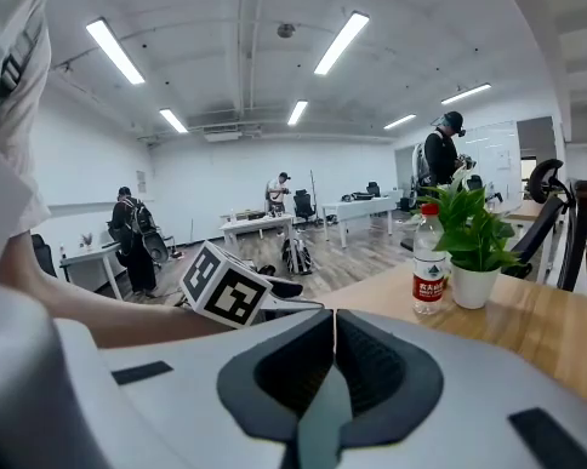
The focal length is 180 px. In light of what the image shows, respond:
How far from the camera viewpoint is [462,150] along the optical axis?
11.220ft

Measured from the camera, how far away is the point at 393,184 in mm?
6145

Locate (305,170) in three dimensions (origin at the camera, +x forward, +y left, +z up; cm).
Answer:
(559.9, -32.3, 202.8)

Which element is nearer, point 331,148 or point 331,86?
point 331,86

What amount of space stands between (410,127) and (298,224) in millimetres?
5122

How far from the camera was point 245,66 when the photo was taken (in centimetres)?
267.9

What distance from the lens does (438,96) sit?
350.1 centimetres

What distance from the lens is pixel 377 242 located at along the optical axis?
3.136 meters

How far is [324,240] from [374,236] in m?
1.059

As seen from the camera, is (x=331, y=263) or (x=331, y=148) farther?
(x=331, y=148)

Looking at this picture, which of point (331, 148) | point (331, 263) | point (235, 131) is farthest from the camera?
point (331, 148)

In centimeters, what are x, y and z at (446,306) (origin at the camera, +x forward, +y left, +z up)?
(29.7, -32.0, -16.4)

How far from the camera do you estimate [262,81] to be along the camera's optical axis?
133.43 inches

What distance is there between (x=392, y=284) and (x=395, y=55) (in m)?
4.537

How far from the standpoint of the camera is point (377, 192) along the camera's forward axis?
18.007ft

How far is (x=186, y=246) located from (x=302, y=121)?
506.4 centimetres

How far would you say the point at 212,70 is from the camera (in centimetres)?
266.7

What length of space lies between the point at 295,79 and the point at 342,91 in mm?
1432

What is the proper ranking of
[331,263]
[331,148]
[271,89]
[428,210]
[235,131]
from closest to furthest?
[428,210]
[331,263]
[271,89]
[235,131]
[331,148]

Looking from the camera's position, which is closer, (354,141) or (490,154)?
(490,154)

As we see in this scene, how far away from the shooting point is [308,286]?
2.153 meters

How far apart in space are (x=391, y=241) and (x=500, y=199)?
199.5 cm

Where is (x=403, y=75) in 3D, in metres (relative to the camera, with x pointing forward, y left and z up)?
(2.973, -2.457, 3.866)
